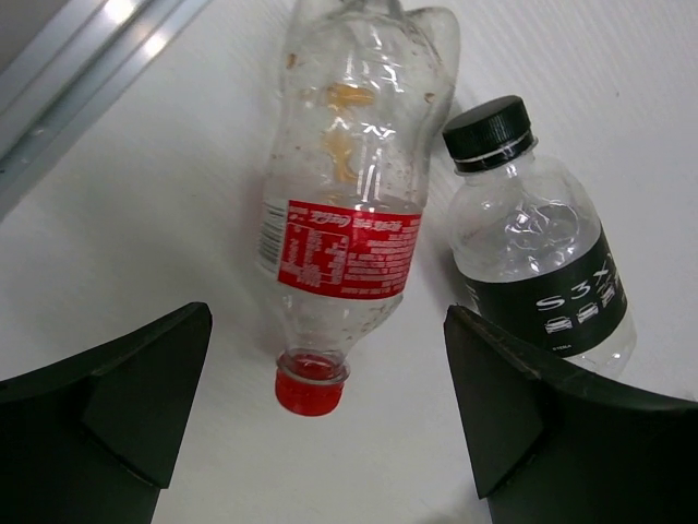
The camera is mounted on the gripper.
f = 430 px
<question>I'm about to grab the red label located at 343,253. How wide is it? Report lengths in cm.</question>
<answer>2.9 centimeters</answer>
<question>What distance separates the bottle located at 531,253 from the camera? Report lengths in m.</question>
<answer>0.161 meters</answer>
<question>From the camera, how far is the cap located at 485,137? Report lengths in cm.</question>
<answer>15.3 centimeters</answer>
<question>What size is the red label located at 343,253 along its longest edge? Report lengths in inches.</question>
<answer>1.8 inches</answer>
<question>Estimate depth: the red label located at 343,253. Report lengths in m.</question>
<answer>0.140 meters</answer>
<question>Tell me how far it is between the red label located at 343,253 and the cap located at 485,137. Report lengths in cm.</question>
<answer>6.8 centimeters</answer>
